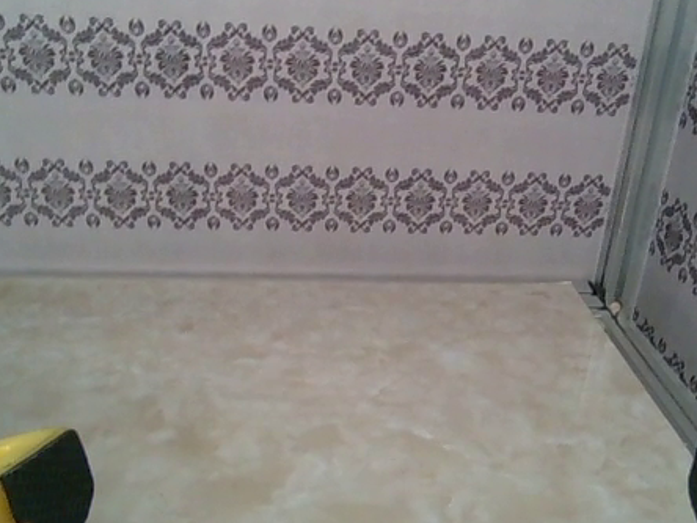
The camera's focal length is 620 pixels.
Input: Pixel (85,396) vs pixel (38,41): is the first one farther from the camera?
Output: No
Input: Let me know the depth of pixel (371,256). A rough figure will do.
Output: Around 653 mm
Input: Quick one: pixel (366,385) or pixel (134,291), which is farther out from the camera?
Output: Pixel (134,291)
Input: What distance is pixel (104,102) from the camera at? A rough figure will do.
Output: Around 583 mm
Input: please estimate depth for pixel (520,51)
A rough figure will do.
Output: Around 567 mm
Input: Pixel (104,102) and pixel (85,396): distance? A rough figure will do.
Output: Around 277 mm
